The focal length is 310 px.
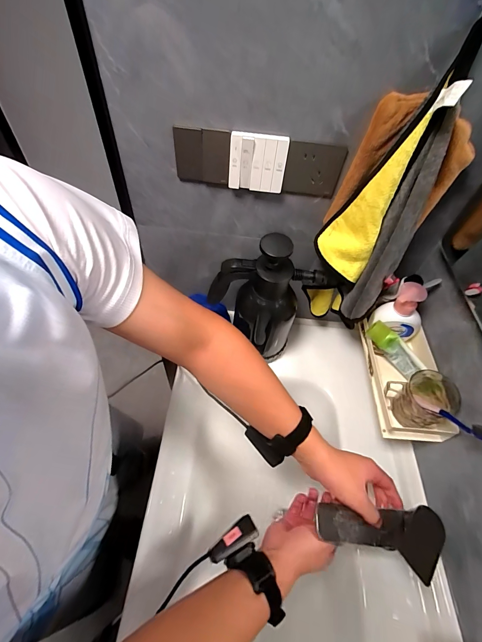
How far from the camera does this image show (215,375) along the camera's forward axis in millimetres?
433

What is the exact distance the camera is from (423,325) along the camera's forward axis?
0.587 metres

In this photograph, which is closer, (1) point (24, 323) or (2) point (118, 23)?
(1) point (24, 323)

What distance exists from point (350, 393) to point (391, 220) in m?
0.387

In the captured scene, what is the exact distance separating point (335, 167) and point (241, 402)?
0.377m

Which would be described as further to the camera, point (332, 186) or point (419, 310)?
point (419, 310)

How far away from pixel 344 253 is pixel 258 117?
0.247m

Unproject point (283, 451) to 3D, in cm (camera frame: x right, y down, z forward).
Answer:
(6.2, 18.3, 47.6)

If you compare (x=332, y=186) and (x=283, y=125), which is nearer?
(x=283, y=125)

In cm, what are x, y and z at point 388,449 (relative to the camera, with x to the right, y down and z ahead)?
(28.9, 24.3, 63.9)

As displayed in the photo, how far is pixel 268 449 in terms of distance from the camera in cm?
49.7

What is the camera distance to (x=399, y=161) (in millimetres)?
376

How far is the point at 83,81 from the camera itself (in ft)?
1.220

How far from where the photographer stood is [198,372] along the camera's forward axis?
1.423 feet

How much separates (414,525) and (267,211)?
0.524m

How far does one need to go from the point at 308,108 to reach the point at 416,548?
0.615m

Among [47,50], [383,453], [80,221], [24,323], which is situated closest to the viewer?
[24,323]

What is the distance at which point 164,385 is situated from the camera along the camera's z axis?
1568 mm

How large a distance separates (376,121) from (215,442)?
623 mm

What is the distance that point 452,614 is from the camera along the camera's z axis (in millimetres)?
505

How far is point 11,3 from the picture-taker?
1.041ft

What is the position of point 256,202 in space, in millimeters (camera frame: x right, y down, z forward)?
(29, -210, 513)

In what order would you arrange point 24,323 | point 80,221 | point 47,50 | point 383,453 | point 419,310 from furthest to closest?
point 383,453 > point 419,310 > point 47,50 > point 80,221 > point 24,323
